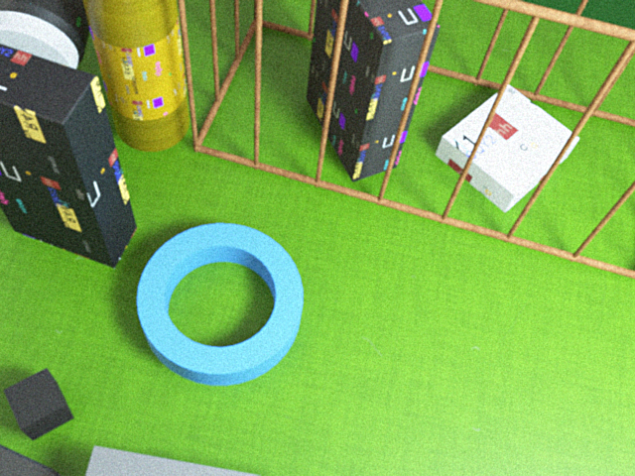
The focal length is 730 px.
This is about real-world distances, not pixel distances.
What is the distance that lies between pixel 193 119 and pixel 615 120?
353 mm

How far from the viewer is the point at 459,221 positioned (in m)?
0.556

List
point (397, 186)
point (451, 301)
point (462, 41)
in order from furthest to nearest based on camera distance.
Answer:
point (462, 41) > point (397, 186) > point (451, 301)

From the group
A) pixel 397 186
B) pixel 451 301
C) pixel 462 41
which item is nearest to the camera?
pixel 451 301

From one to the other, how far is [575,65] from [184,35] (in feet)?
1.210

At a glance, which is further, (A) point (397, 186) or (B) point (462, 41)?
(B) point (462, 41)

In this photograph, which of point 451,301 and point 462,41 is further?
point 462,41

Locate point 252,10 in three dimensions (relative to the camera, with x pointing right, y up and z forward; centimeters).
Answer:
(-5.9, 20.7, 65.6)

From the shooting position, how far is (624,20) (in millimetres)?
1893

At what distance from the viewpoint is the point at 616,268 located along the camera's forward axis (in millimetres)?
547

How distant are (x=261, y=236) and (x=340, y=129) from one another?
0.109 meters

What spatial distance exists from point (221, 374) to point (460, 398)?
6.40 inches

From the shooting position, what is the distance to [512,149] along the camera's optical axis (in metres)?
0.569

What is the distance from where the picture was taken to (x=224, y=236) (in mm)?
513

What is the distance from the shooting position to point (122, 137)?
1.865 ft

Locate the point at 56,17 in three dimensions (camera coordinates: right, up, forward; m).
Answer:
(-0.174, 0.147, 0.476)

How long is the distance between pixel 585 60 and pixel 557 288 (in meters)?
0.235

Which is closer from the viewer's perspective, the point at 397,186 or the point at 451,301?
the point at 451,301

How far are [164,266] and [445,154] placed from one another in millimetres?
240

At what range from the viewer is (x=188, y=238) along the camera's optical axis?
1.671ft

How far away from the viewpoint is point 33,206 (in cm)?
47.6

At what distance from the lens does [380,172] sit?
578mm

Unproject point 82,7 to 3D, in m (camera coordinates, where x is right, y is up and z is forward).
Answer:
(-0.163, 0.161, 0.499)
